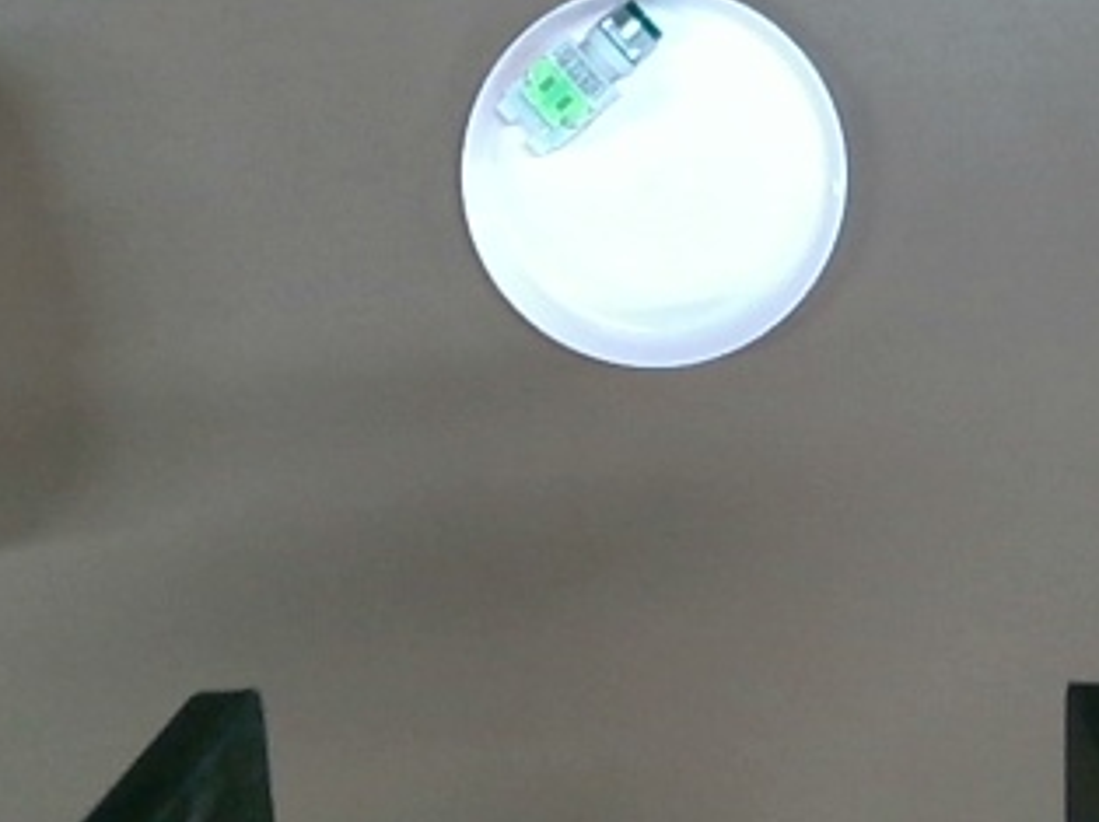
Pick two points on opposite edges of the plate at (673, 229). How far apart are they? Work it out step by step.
True span: about 18.5 cm
Edge pixels: (463, 174), (845, 174)
Apparent span = 845 - 463 = 382 px
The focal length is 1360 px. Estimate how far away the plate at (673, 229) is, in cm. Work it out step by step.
Depth = focal length * true span / apparent span = 1360 * 18.5 / 382 = 65.9 cm
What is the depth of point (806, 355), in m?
0.674
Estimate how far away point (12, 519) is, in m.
0.685
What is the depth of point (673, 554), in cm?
68.2
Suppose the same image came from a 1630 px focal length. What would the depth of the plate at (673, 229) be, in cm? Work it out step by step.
Depth = focal length * true span / apparent span = 1630 * 18.5 / 382 = 78.9 cm
